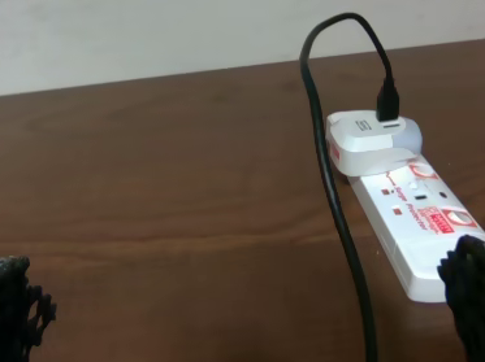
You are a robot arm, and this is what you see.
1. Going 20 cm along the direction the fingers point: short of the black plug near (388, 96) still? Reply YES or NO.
YES
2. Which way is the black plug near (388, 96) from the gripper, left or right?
right
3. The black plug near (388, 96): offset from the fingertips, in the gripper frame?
right 12.8 cm, down 4.0 cm and forward 24.3 cm
